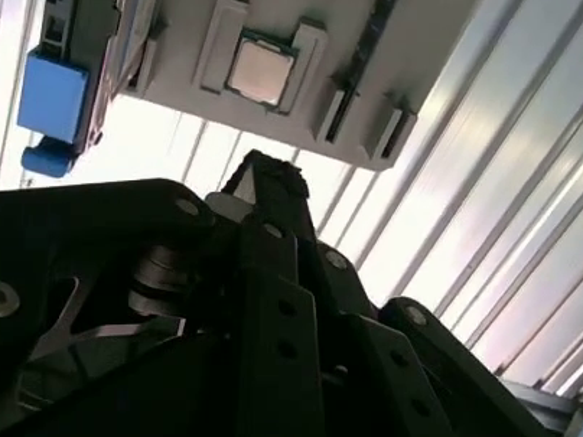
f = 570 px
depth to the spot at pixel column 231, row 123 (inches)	14.0
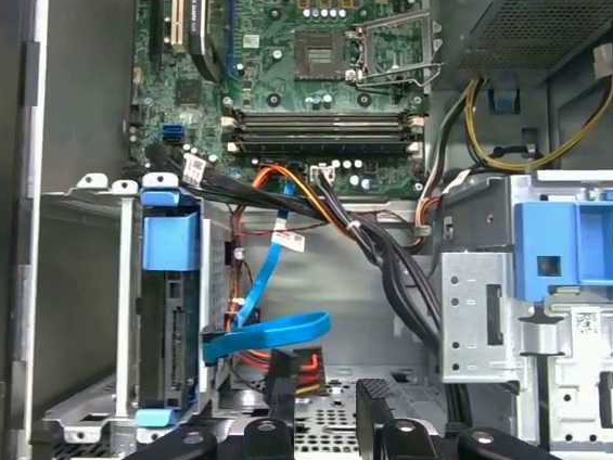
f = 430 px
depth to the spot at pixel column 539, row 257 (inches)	7.7
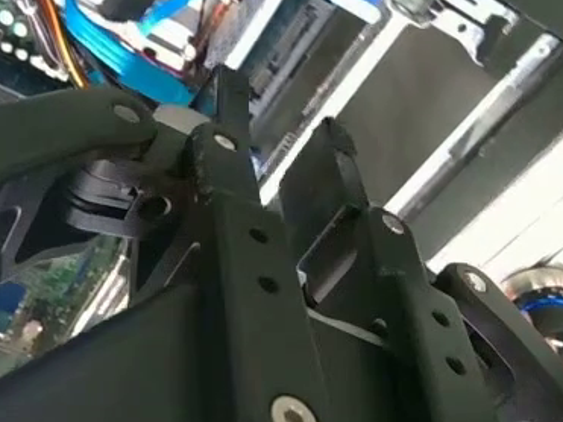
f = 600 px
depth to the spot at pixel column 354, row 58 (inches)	8.4
